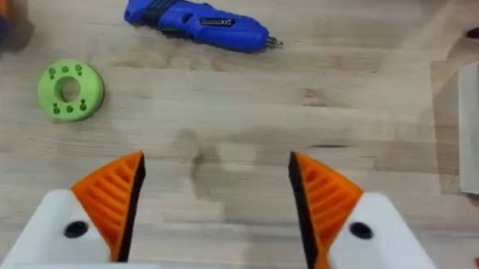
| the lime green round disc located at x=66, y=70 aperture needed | 92 mm. |
